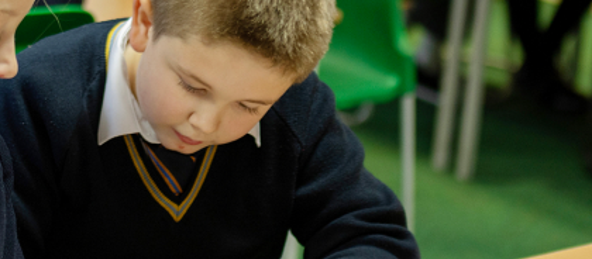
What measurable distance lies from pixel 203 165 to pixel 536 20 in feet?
11.0

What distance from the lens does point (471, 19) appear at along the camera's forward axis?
467 centimetres

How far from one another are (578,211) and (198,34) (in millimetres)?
2453

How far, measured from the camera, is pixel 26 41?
5.68ft

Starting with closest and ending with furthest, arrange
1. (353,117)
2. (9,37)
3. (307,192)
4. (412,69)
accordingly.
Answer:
(9,37)
(307,192)
(412,69)
(353,117)

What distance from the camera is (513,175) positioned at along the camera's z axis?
3690 millimetres

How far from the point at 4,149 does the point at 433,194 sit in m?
2.43

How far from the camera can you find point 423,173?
3.68 metres

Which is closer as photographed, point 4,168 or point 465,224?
point 4,168

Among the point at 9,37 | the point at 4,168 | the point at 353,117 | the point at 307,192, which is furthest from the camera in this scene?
the point at 353,117

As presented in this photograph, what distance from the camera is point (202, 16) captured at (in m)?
1.17

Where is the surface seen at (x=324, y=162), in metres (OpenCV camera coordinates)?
(0.03, 0.04, 1.38)

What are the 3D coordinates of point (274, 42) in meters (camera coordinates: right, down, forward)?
(-0.02, -0.09, 1.16)

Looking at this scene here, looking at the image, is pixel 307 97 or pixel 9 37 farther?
pixel 307 97

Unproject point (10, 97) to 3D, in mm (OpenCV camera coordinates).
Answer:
(-332, -37, 1285)

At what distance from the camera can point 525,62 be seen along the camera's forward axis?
4557 millimetres

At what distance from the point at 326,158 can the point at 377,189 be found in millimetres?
72

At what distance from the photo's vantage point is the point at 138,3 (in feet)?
4.04

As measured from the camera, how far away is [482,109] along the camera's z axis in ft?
14.4

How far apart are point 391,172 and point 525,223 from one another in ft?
1.60

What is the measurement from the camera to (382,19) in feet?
9.36

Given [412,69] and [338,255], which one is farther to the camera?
[412,69]

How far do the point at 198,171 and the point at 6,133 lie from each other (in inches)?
9.2
